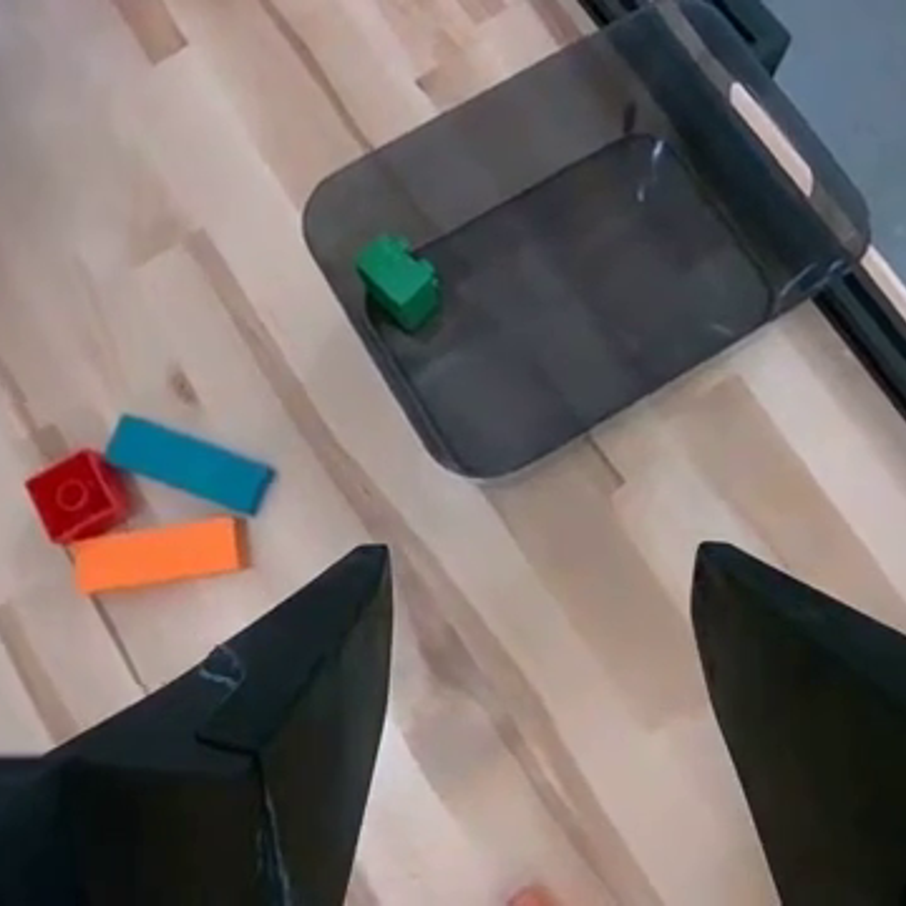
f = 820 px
> Before I pick it up, is the red cube at column 76, row 492 wider than 8 cm? (yes/no)
no
> Can you tell how far the blue block at column 154, row 451 is from the camera? A rough figure will do.
37 cm
> Camera-to-red cube at column 76, row 492 range? A rough figure will do.
36 cm
